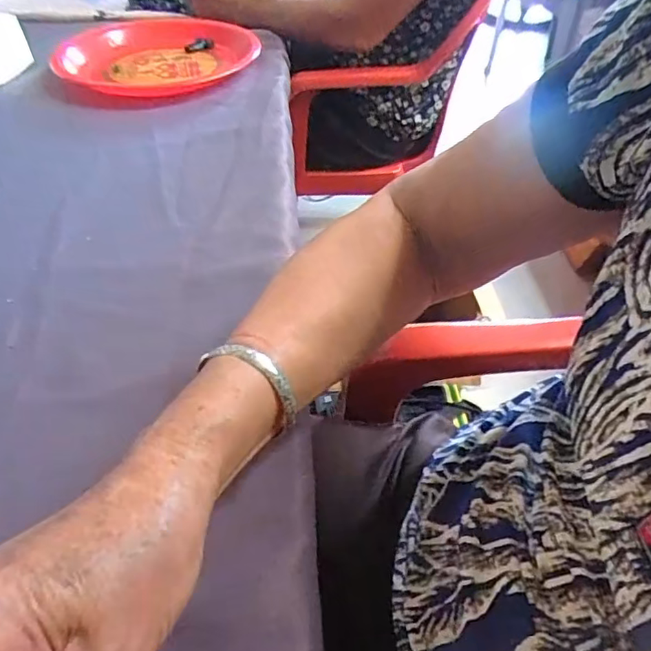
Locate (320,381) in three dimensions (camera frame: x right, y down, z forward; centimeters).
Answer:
(-0.3, 2.9, 27.7)

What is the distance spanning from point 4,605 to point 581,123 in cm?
27.2

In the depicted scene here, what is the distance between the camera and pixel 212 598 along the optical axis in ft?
0.794

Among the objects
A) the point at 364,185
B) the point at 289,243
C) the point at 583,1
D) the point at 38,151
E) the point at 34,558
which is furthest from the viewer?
the point at 583,1

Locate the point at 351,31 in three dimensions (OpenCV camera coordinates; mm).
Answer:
(37, -422, 779)

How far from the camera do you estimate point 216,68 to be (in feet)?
2.358

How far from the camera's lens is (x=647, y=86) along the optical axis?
0.687ft

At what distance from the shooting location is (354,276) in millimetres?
291

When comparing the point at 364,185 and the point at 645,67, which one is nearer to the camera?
the point at 645,67

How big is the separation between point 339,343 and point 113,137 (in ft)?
1.438

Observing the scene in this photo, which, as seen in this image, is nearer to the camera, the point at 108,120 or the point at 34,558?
the point at 34,558

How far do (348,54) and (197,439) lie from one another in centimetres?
76.5

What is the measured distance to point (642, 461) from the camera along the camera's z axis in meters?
0.186

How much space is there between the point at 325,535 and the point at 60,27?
862 mm

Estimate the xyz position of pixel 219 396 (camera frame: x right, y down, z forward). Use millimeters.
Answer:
(-46, 30, 232)

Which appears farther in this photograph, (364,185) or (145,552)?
(364,185)

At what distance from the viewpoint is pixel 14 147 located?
1.863ft

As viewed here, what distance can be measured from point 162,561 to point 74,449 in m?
0.143

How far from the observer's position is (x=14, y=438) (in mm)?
306

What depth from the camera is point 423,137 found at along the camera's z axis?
0.944 metres

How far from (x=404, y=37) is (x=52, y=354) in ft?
2.267

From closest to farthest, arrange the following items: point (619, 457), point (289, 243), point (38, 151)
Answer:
point (619, 457)
point (289, 243)
point (38, 151)

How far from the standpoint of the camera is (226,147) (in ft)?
1.827
